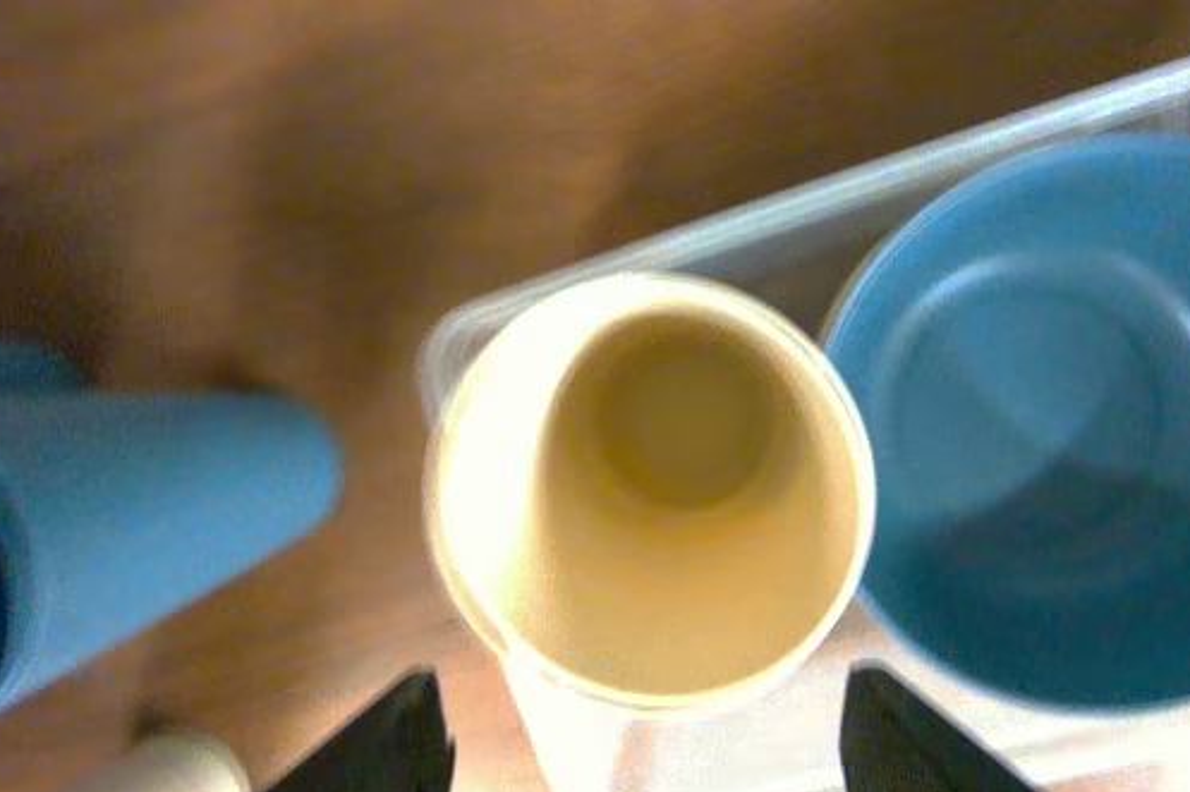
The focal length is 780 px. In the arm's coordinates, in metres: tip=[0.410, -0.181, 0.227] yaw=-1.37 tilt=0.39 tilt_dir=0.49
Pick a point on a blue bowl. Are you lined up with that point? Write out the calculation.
Blue bowl: at (1121, 338)
Where the gripper would land: (713, 474)
Offset right in the image ≈ 0.146 m
Offset up in the image ≈ 0.053 m
Image right, in the arm's axes = (cos(yaw), sin(yaw)) = (cos(-1.37), sin(-1.37)) = (0.199, -0.980)
Image up, in the arm's axes = (-sin(yaw), cos(yaw)) = (0.980, 0.199)
Move = offset right × image right + offset up × image up = 0.146 × (0.199, -0.980) + 0.053 × (0.980, 0.199) = (0.081, -0.133) m
Goal = tip + move = (0.410, -0.181) + (0.081, -0.133) = (0.491, -0.314) m
Distance to move = √(0.081² + (-0.133)²) = 0.156 m
Lined up (within 0.02 m)? 0.156 ≥ 0.02, so no
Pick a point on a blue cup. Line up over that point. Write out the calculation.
Blue cup: at (85, 506)
Where the gripper would land: (713, 474)
Offset right in the image ≈ -0.163 m
Offset up in the image ≈ 0.003 m
Image right, in the arm's axes = (cos(yaw), sin(yaw)) = (cos(-1.37), sin(-1.37)) = (0.199, -0.980)
Image up, in the arm's axes = (-sin(yaw), cos(yaw)) = (0.980, 0.199)
Move = offset right × image right + offset up × image up = -0.163 × (0.199, -0.980) + 0.003 × (0.980, 0.199) = (-0.029, 0.160) m
Goal = tip + move = (0.410, -0.181) + (-0.029, 0.160) = (0.381, -0.021) m
Distance to move = √((-0.029)² + 0.160²) = 0.163 m
Lined up already (within 0.02 m)? 0.163 ≥ 0.02, so no
